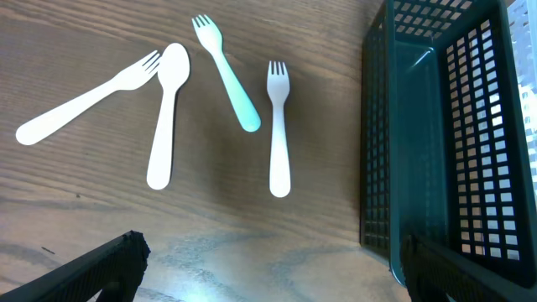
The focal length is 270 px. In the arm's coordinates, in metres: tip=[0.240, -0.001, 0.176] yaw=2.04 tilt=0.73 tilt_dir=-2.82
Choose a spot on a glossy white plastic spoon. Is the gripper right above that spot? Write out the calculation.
Glossy white plastic spoon: pixel (174, 68)
Spot straight below the gripper: (244, 232)
Error right in the picture ≈ -0.086 m
Error up in the picture ≈ 0.176 m
Picture right, in the arm's axes = (cos(yaw), sin(yaw)) = (cos(2.04), sin(2.04)) = (-0.452, 0.892)
Picture up, in the arm's axes = (-sin(yaw), cos(yaw)) = (-0.892, -0.452)
Move = error right × picture right + error up × picture up = -0.086 × (-0.452, 0.892) + 0.176 × (-0.892, -0.452) = (-0.118, -0.156) m
Goal = tip + move = (0.240, -0.001) + (-0.118, -0.156) = (0.122, -0.157) m
Length of the move = √((-0.118)² + (-0.156)²) = 0.196 m
Lined up (within 0.02 m)? 0.196 ≥ 0.02, so no
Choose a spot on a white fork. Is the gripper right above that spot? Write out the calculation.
White fork: pixel (278, 86)
Spot straight below the gripper: (244, 232)
Error right in the picture ≈ 0.034 m
Error up in the picture ≈ 0.161 m
Picture right, in the arm's axes = (cos(yaw), sin(yaw)) = (cos(2.04), sin(2.04)) = (-0.452, 0.892)
Picture up, in the arm's axes = (-sin(yaw), cos(yaw)) = (-0.892, -0.452)
Move = error right × picture right + error up × picture up = 0.034 × (-0.452, 0.892) + 0.161 × (-0.892, -0.452) = (-0.159, -0.042) m
Goal = tip + move = (0.240, -0.001) + (-0.159, -0.042) = (0.081, -0.043) m
Length of the move = √((-0.159)² + (-0.042)²) = 0.164 m
Lined up (within 0.02 m)? 0.164 ≥ 0.02, so no
